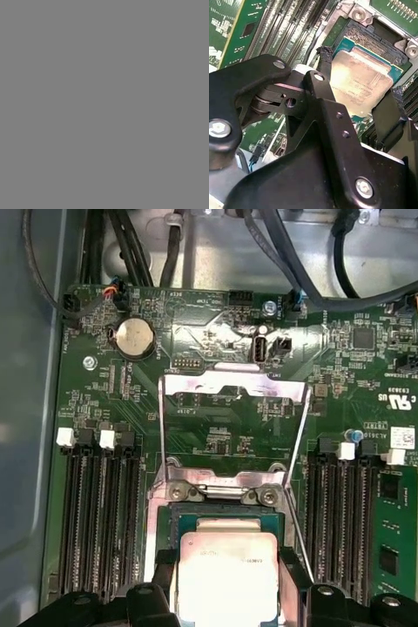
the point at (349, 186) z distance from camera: 0.059 m
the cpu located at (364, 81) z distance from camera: 0.141 m
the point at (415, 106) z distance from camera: 0.178 m
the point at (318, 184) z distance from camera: 0.064 m
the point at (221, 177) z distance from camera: 0.065 m
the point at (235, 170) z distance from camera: 0.068 m
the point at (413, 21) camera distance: 0.140 m
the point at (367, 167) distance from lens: 0.068 m
